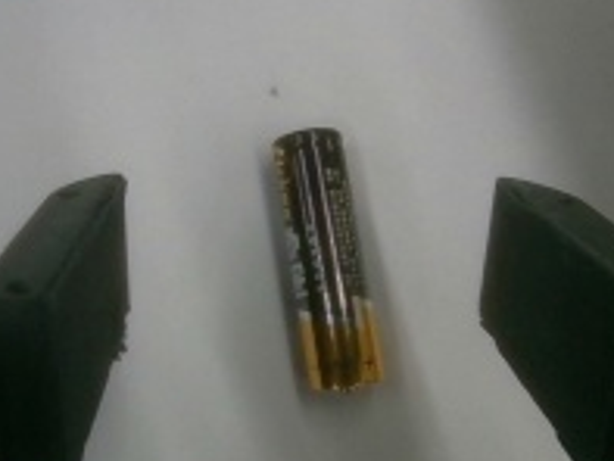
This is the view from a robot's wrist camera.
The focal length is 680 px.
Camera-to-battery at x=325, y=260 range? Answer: It's about 4.9 inches away.
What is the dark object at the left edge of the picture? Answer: It is one of the gripper's fingers.
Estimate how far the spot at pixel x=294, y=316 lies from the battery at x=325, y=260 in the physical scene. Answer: The distance is about 0.7 inches.
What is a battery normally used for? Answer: It is used to supply electrical power to devices.
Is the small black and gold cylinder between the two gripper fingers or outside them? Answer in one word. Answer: Between
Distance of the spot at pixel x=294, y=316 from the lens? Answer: Close to 5.4 inches.
